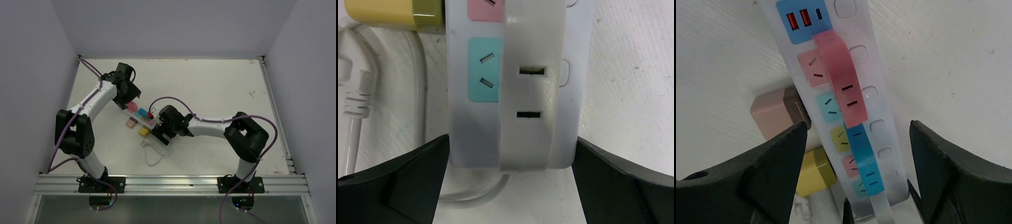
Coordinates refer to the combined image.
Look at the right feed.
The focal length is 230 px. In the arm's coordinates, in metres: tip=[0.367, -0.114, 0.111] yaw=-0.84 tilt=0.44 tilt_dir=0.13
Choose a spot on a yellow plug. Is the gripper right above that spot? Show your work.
Yellow plug: at (816, 170)
Where the gripper would land: (836, 64)
Offset right in the picture ≈ -0.031 m
Offset up in the picture ≈ -0.108 m
Picture right, in the arm's axes = (cos(yaw), sin(yaw)) = (cos(-0.84), sin(-0.84)) = (0.667, -0.745)
Picture up, in the arm's axes = (-sin(yaw), cos(yaw)) = (0.745, 0.667)
Move = offset right × picture right + offset up × picture up = -0.031 × (0.667, -0.745) + (-0.108) × (0.745, 0.667) = (-0.101, -0.049) m
Goal = tip + move = (0.367, -0.114) + (-0.101, -0.049) = (0.266, -0.163) m
Distance to move = √((-0.101)² + (-0.049)²) = 0.112 m
Lined up (within 0.02 m)? 0.112 ≥ 0.02, so no
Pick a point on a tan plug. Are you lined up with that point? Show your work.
Tan plug: at (775, 114)
Where the gripper would land: (836, 64)
Offset right in the picture ≈ -0.060 m
Offset up in the picture ≈ -0.029 m
Picture right, in the arm's axes = (cos(yaw), sin(yaw)) = (cos(-0.84), sin(-0.84)) = (0.667, -0.745)
Picture up, in the arm's axes = (-sin(yaw), cos(yaw)) = (0.745, 0.667)
Move = offset right × picture right + offset up × picture up = -0.060 × (0.667, -0.745) + (-0.029) × (0.745, 0.667) = (-0.062, 0.025) m
Goal = tip + move = (0.367, -0.114) + (-0.062, 0.025) = (0.305, -0.089) m
Distance to move = √((-0.062)² + 0.025²) = 0.067 m
Lined up (within 0.02 m)? 0.067 ≥ 0.02, so no
